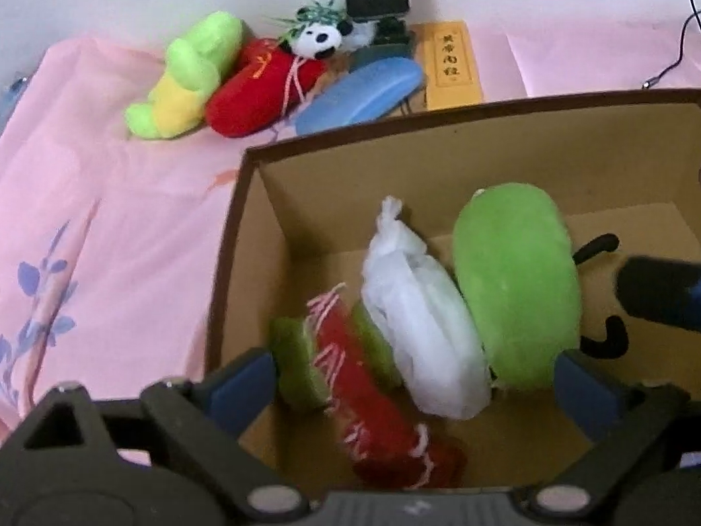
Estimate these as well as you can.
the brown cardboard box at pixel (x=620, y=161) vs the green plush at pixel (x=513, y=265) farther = brown cardboard box
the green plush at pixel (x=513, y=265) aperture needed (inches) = 3
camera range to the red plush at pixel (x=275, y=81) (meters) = 0.51
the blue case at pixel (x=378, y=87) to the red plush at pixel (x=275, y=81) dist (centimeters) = 13
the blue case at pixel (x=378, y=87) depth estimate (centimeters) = 47
